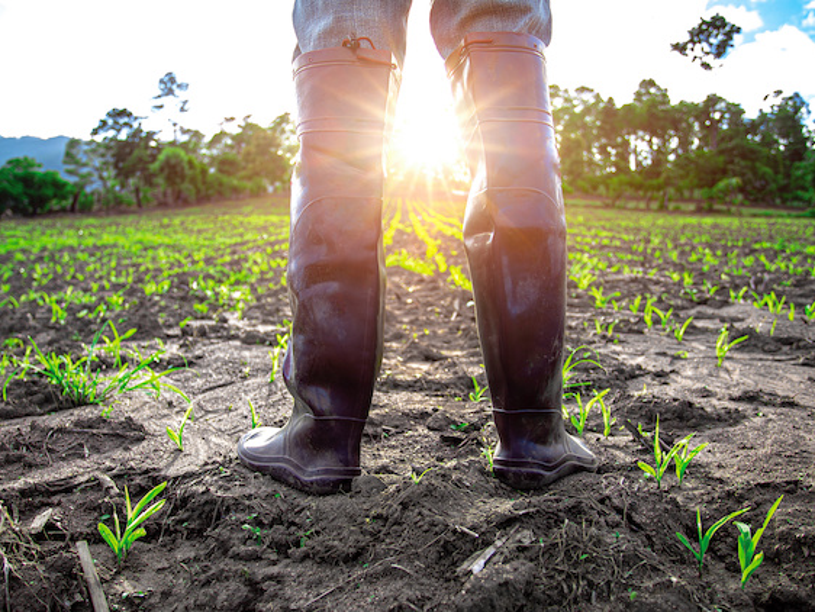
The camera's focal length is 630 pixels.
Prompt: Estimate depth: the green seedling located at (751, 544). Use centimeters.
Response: About 49.0 cm from the camera.

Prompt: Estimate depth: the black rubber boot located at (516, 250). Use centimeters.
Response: About 61.7 cm from the camera.

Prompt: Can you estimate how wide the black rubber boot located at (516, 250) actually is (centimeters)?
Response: Something like 9.6 cm.

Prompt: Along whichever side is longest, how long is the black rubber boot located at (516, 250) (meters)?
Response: I'd put the black rubber boot located at (516, 250) at 0.454 m.

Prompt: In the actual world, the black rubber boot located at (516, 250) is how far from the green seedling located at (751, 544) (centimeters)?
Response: It comes to 31.5 cm.

